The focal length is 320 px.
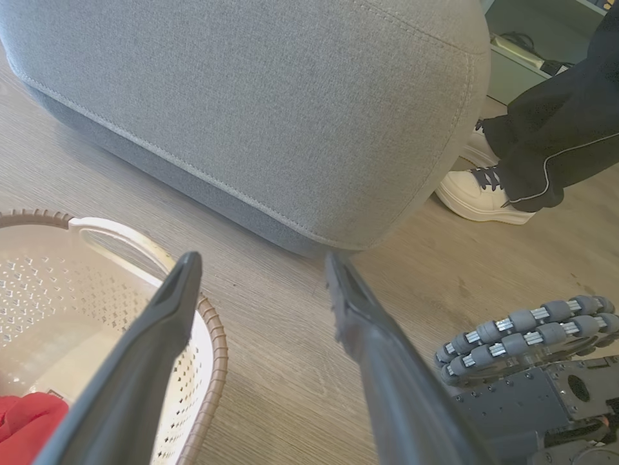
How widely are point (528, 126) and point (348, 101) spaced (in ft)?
2.289

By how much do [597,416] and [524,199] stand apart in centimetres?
51.8

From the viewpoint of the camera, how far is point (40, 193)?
38.8cm

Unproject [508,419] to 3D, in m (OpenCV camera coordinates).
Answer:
(0.196, 0.185, 0.332)

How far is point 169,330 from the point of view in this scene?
7.4 centimetres

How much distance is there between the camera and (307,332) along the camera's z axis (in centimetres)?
42.4

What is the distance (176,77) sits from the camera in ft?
0.947

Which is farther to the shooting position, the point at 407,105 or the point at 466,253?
the point at 466,253

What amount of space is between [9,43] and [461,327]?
29.48 inches

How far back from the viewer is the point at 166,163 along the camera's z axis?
0.375 meters

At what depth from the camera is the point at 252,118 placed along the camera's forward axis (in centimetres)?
29.3

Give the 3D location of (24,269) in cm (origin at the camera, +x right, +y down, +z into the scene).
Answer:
(-24.8, 3.3, 24.5)

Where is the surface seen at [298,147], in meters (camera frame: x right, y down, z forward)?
(-0.011, -0.080, 0.298)

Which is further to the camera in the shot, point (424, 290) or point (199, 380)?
point (424, 290)

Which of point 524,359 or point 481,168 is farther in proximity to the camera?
point 481,168

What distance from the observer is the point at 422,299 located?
545 mm

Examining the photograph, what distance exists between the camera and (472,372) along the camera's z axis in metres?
0.369

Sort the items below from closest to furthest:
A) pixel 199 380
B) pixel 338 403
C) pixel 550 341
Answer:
pixel 199 380 → pixel 550 341 → pixel 338 403

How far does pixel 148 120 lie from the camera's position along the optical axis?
0.333 metres

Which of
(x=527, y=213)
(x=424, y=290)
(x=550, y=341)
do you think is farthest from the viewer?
(x=527, y=213)

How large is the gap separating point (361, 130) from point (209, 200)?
22.7 centimetres

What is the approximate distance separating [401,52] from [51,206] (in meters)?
0.451

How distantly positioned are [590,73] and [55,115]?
33.96 inches
